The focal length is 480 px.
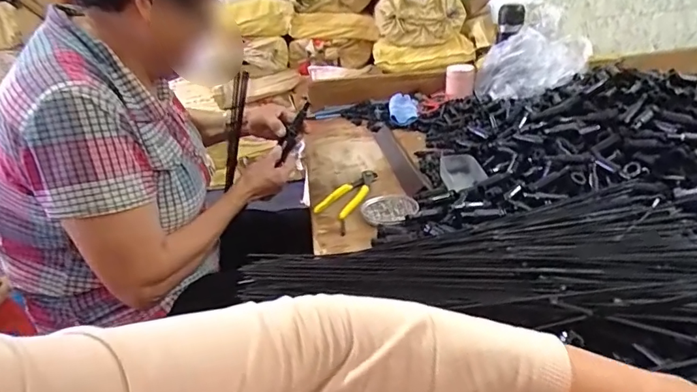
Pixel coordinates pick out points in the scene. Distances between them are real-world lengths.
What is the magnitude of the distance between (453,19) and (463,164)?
4.402 ft

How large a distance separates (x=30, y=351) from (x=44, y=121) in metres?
0.494

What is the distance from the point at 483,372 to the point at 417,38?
198.9 cm

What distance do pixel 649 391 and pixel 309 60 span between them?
217.9 cm

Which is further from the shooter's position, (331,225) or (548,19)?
(548,19)

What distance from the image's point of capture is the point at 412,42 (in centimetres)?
211.7

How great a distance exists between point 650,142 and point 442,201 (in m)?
0.321

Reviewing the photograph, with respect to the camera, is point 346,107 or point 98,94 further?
point 346,107

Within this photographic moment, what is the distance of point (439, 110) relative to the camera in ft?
3.622

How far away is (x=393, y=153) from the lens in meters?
1.022

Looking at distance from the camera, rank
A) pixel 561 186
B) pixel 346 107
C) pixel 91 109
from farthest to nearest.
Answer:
pixel 346 107
pixel 561 186
pixel 91 109

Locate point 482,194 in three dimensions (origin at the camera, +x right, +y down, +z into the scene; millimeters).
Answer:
(203, -2, 728)

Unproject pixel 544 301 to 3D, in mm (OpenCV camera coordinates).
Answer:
(191, 102, 469)

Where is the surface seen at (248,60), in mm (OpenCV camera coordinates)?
(-471, -641, 2281)

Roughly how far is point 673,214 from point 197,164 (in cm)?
71.5

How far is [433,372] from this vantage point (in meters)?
0.297

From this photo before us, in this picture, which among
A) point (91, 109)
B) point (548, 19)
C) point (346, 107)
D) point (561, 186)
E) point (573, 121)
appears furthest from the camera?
point (346, 107)

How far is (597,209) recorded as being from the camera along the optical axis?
24.37 inches

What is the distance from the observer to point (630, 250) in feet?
1.750

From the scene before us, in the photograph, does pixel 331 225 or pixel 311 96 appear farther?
pixel 311 96

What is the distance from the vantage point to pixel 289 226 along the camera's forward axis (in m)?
1.001

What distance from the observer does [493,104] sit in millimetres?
1009

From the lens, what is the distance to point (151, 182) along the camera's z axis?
705mm
